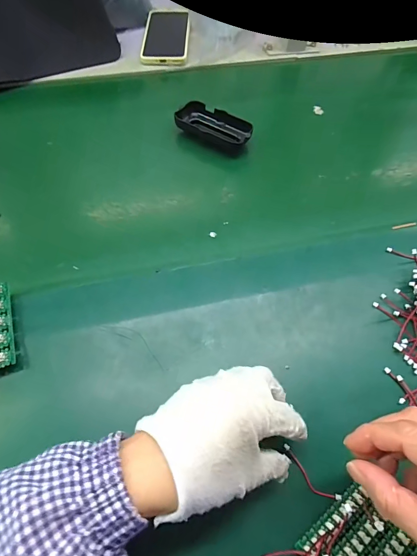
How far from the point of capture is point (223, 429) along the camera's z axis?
20.8 centimetres

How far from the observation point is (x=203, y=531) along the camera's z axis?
0.26 metres

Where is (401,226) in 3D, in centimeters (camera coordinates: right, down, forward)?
(23.7, -6.3, 40.8)

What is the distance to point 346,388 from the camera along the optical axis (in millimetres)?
303

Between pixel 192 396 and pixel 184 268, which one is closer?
pixel 192 396

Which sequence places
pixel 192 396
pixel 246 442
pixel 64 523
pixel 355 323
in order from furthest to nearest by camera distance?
pixel 355 323, pixel 192 396, pixel 246 442, pixel 64 523

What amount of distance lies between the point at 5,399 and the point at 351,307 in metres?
0.34

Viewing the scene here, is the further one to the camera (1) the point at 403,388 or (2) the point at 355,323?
(2) the point at 355,323

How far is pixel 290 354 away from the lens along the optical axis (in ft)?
1.05

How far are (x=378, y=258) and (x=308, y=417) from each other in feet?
0.64

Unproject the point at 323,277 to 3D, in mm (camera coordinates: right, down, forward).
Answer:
(124, 0, 359)

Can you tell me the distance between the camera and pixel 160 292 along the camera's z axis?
0.35 metres

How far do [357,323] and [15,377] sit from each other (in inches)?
13.01

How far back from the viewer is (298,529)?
0.26 m

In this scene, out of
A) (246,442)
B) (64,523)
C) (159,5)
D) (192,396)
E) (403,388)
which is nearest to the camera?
(64,523)

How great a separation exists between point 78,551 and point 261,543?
0.498ft

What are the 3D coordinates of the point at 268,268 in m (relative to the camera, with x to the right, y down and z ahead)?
(0.067, -0.010, 0.366)

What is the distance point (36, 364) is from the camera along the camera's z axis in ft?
1.01

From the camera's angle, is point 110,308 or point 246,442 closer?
point 246,442

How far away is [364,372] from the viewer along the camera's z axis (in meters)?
0.31

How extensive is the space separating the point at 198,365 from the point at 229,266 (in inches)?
4.44

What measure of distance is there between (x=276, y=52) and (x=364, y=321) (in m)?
0.51

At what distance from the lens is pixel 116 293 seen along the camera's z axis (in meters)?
0.34
